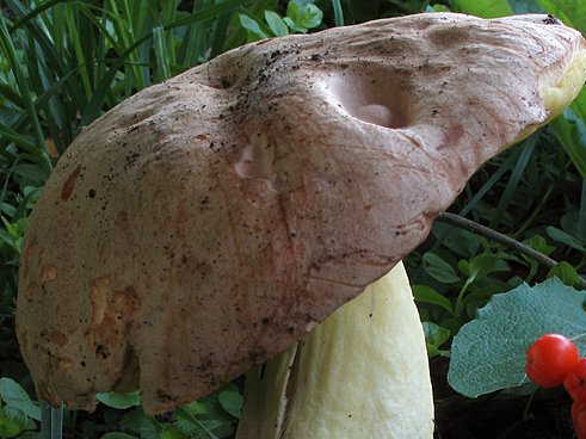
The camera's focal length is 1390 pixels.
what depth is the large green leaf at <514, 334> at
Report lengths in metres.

0.260m

